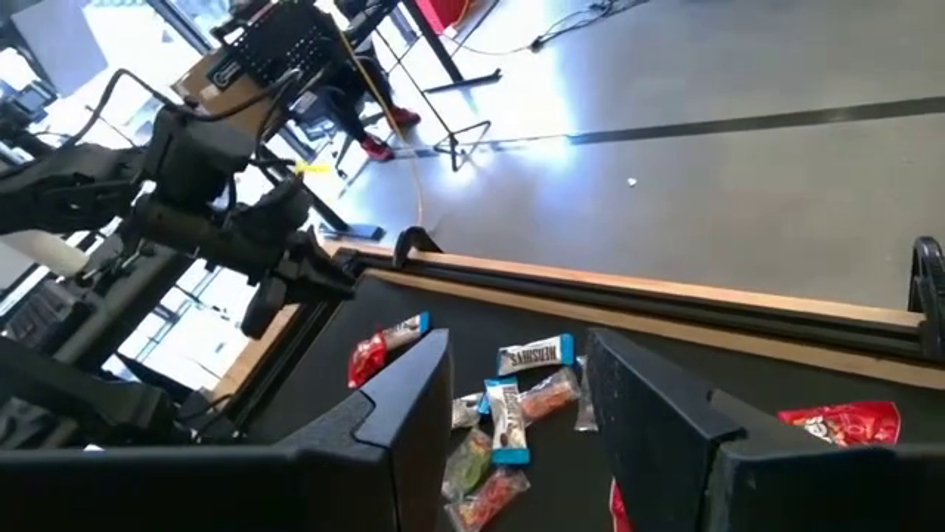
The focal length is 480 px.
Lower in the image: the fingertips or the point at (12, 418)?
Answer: the point at (12, 418)
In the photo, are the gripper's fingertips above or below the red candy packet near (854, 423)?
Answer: above
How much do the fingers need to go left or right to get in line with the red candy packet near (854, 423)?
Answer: right 9.3 inches
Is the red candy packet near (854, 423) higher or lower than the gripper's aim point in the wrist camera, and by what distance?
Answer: down 6.0 inches
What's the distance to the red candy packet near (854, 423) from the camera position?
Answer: 12.4 inches
